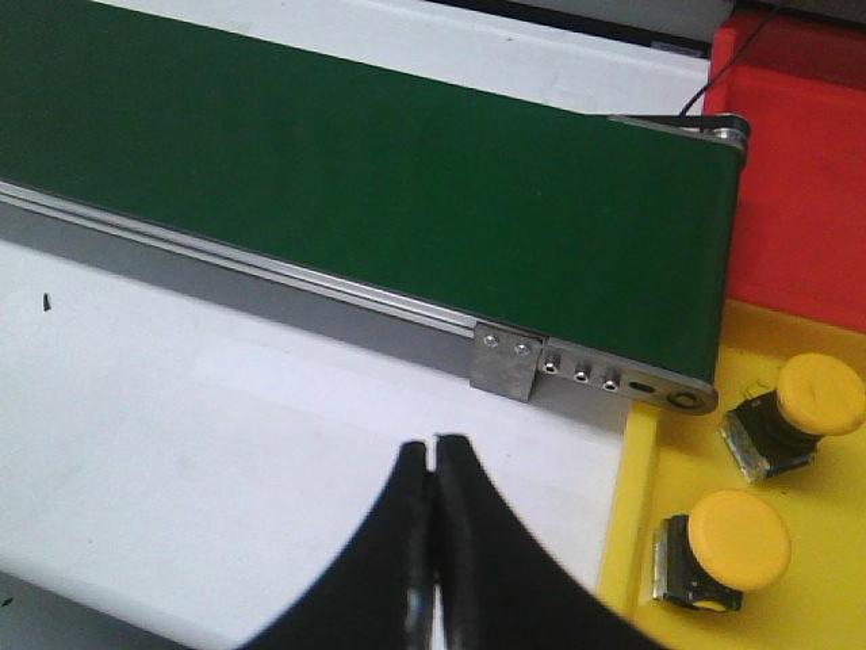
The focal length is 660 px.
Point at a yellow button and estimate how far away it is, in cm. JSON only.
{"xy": [738, 535], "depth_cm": 25.7}
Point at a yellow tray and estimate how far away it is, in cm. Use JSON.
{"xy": [678, 459], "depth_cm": 35.1}
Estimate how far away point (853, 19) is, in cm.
44.3
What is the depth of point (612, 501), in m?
0.31
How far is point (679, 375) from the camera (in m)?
0.30
